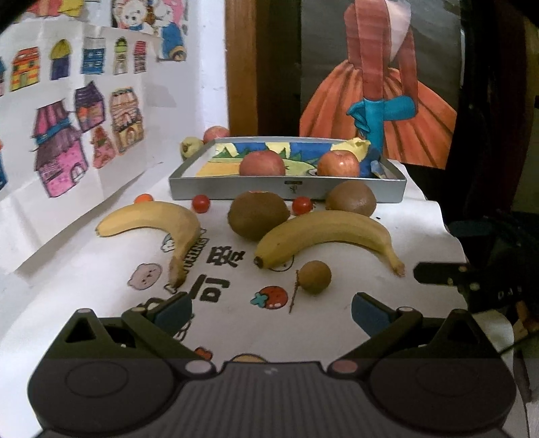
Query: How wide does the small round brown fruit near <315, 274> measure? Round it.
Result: 0.03 m
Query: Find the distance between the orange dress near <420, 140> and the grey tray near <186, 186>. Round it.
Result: 0.84 m
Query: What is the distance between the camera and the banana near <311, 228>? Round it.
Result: 0.25 m
